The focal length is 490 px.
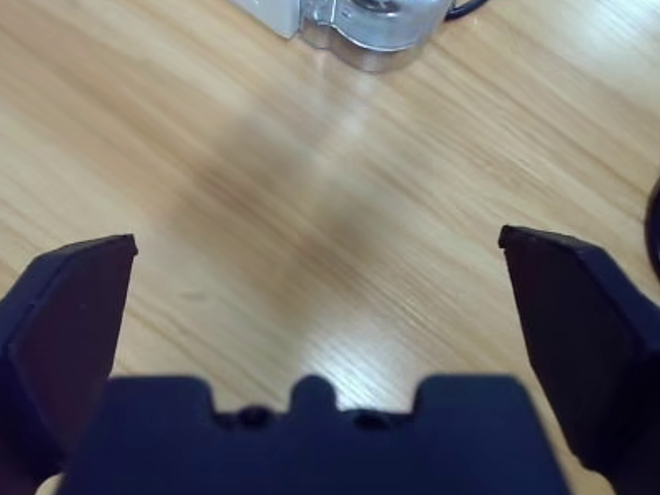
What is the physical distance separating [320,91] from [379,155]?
0.051m

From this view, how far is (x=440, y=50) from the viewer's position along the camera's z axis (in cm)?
29.7

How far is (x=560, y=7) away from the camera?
0.305 metres

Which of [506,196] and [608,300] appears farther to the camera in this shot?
[506,196]

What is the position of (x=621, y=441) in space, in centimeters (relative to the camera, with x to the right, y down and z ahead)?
(4.9, 3.2, 8.2)

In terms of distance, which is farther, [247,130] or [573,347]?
[247,130]

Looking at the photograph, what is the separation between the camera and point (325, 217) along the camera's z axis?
0.282 m

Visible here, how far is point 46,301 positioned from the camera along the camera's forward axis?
0.259 feet

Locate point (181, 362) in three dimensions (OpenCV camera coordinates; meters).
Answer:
(-0.083, 0.064, 0.268)

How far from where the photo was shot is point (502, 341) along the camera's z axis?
28.3 centimetres

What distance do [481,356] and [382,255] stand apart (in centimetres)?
8.1

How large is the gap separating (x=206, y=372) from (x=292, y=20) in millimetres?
200

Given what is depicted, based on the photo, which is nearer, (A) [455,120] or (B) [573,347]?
(B) [573,347]

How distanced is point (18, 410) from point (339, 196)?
22.5cm

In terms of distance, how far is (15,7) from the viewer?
280mm

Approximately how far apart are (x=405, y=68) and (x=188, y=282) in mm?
179

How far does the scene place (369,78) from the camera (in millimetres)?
293

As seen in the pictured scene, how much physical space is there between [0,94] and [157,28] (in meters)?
0.097

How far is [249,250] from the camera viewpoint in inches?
10.91

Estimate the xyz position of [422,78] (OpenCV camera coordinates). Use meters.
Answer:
(0.054, -0.100, 0.295)

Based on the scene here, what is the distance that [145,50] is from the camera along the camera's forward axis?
28.4 cm
